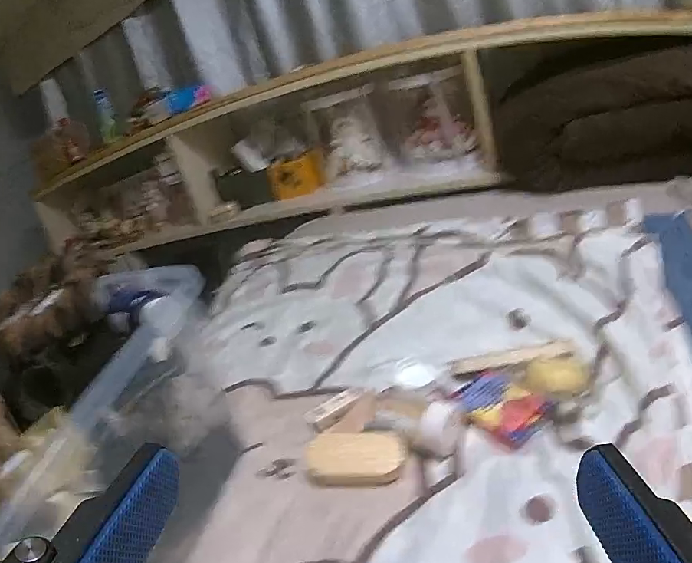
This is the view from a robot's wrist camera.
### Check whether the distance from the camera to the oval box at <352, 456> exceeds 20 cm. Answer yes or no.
Yes

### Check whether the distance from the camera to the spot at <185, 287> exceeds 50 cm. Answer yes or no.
No

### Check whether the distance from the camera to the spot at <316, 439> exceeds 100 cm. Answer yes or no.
No

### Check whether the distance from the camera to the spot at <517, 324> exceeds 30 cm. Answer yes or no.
Yes

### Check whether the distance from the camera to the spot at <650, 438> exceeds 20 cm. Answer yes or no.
Yes

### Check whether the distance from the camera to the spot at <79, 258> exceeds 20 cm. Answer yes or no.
Yes

